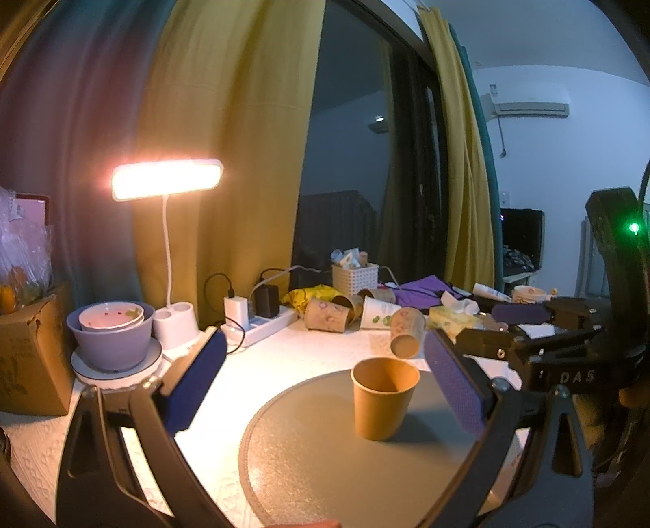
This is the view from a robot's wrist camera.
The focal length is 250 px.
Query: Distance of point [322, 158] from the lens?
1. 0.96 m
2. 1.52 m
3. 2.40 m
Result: 1. 0.96 m
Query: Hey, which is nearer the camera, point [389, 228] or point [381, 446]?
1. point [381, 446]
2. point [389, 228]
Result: 1. point [381, 446]
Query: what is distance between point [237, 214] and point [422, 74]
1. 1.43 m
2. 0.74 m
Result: 1. 1.43 m
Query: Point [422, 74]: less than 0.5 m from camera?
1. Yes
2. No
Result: 2. No
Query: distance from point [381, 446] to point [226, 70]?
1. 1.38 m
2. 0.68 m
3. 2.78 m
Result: 2. 0.68 m
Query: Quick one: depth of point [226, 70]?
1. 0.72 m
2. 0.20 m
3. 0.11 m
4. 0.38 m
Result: 4. 0.38 m
